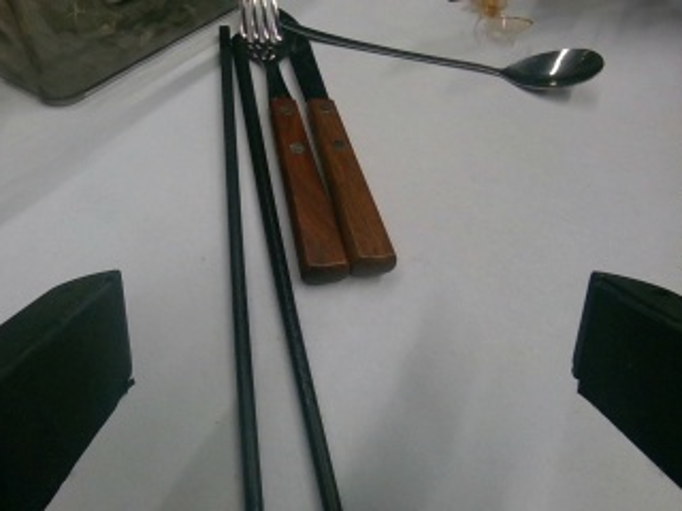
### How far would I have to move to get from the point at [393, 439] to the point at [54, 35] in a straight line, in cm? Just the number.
19.5

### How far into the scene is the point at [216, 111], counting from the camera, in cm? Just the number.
21.2

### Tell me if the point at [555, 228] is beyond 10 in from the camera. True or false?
False.

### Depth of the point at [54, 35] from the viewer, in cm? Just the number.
17.5

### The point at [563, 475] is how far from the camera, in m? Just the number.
0.136

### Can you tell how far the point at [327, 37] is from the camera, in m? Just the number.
0.274

